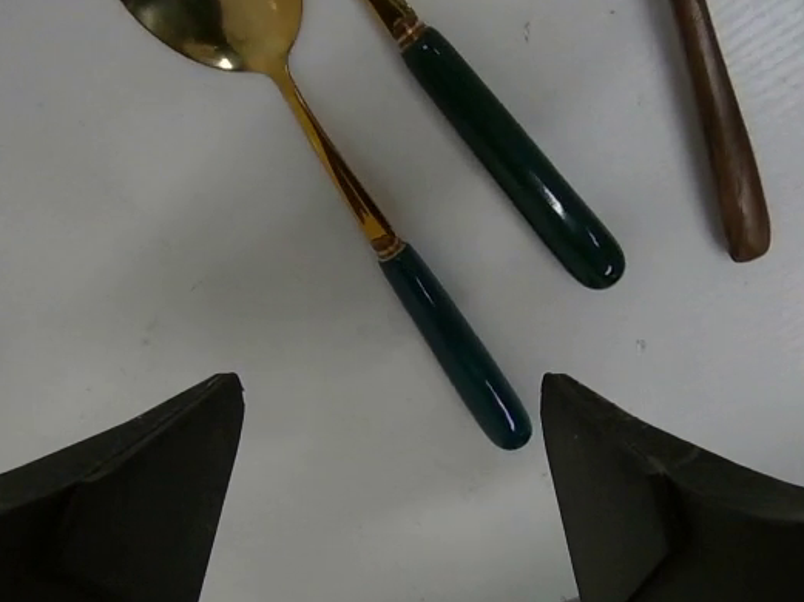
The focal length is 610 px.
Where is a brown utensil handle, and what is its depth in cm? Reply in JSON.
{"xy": [733, 161], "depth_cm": 14.7}
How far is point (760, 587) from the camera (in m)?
0.057
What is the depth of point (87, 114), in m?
0.156
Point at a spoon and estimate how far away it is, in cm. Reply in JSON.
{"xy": [562, 219], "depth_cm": 15.5}
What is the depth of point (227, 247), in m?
0.177
